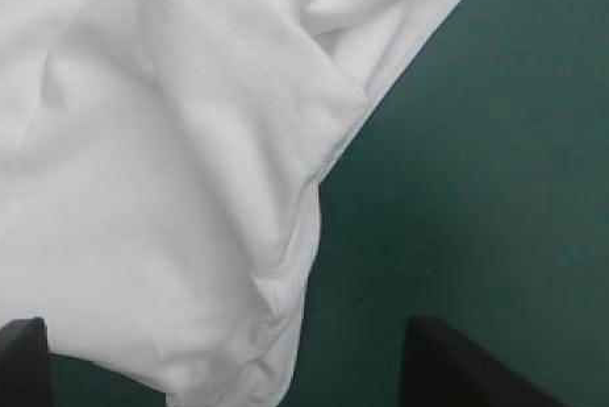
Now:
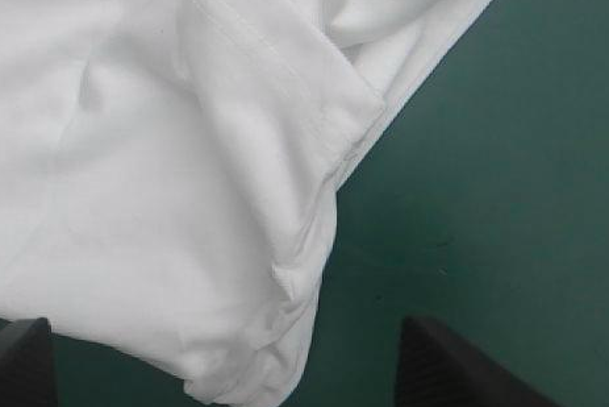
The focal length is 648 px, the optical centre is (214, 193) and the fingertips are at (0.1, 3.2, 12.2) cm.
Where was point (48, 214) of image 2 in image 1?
[13, 220]
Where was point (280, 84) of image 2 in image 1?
[252, 81]
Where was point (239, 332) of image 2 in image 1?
[222, 342]
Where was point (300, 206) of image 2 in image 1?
[279, 213]
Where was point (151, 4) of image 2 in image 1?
out of view
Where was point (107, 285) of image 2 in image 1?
[79, 295]
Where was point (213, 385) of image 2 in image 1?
[198, 399]
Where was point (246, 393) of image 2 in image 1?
[232, 405]
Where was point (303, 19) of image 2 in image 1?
[274, 8]
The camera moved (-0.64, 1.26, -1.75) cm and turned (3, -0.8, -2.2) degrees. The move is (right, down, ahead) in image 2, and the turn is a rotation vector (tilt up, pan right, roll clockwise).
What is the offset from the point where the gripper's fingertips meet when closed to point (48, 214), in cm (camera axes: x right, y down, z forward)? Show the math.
Match in image 1: (13, 220)
Lens distortion: small
With the camera's turn undone = (13, 220) rotated by (-3, 0.8, 2.2) degrees = (21, 246)
Disparity in y = 246 - 214 = 32 px
Pixels from centre = 246 - 193 = 53 px
Depth = (focal length * move down - pixels from centre * move ahead) / disparity = (648 * 1.26 - 53 * (-1.75)) / 32 = (816.48 - (-92.75)) / 32 = 909.23 / 32 = 28.4 cm
Right of the camera = (x - centre x) * depth / focal length = (48 - 214) * 28.4 / 648 = -7.3 cm
Down from the camera = (y - centre y) * depth / focal length = (214 - 193) * 28.4 / 648 = 0.9 cm
From the fingertips = (right, down, depth) - fingertips = (-7.3, 0.9, 28.4) - (0.1, 3.2, 12.2) = (-7.4, -2.3, 16.2) cm
Between the fingers? no
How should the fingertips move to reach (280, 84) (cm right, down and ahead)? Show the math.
Match in image 1: (252, 81)
Lens distortion: small
With the camera's turn undone = (252, 81) rotated by (-3, 0.8, 2.2) degrees = (264, 117)
Disparity in y = 117 - 84 = 33 px
Pixels from centre = 117 - 193 = -76 px
Depth = (focal length * move down - pixels from centre * move ahead) / disparity = (648 * 1.26 - (-76) * (-1.75)) / 33 = (816.48 - 133) / 33 = 683.48 / 33 = 20.7 cm
Right of the camera = (x - centre x) * depth / focal length = (280 - 214) * 20.7 / 648 = 2.1 cm
Down from the camera = (y - centre y) * depth / focal length = (84 - 193) * 20.7 / 648 = -3.5 cm
From the fingertips = (right, down, depth) - fingertips = (2.1, -3.5, 20.7) - (0.1, 3.2, 12.2) = (2.0, -6.7, 8.5) cm
Between the fingers? no
